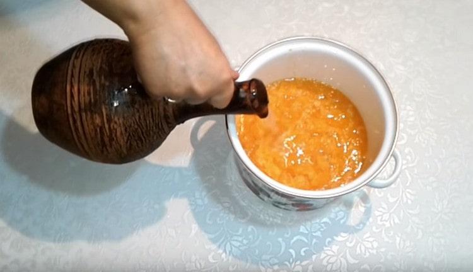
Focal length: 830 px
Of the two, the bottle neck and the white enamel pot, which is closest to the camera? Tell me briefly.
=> The nearer one is the bottle neck.
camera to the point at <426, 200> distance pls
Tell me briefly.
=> 110.4 centimetres from the camera.
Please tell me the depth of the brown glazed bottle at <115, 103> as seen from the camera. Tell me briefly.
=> It's 90.7 centimetres away.
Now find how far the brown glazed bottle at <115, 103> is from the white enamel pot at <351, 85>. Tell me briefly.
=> Looks like 31.9 centimetres.
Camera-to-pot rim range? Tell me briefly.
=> 96.1 centimetres from the camera.
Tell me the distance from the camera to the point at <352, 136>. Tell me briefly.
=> 105.7 centimetres, roughly.
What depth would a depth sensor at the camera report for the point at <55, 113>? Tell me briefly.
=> Somewhere near 91.0 centimetres.
